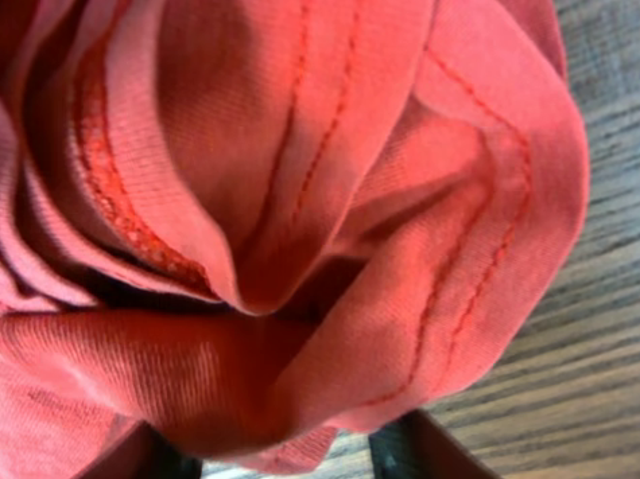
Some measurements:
What distance is the spot at (121, 331) from the camera at? [inches] Reply in plain English.
It's 2.7 inches away.
How far does the camera sit from the spot at (450, 129)? [inches] Reply in plain English.
It's about 2.7 inches away.
So how far away from us is the spot at (332, 377) in this picture? [inches] Reply in plain English.
2.8 inches or so.
